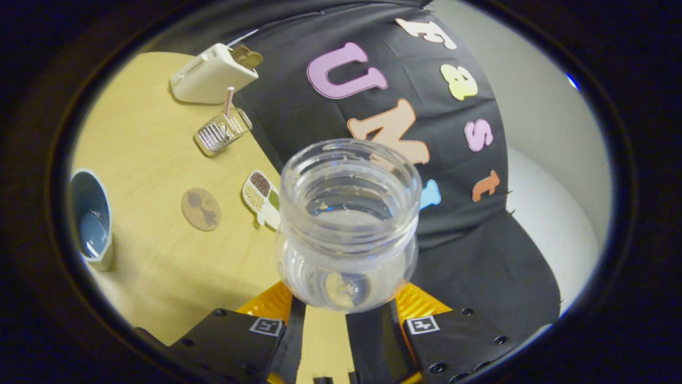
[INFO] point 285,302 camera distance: 3.5 inches
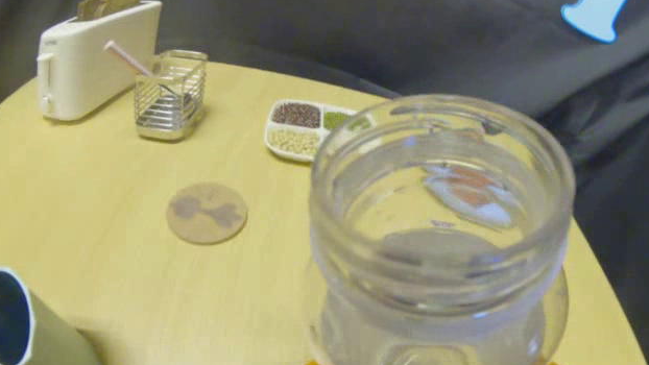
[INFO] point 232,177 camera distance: 14.9 inches
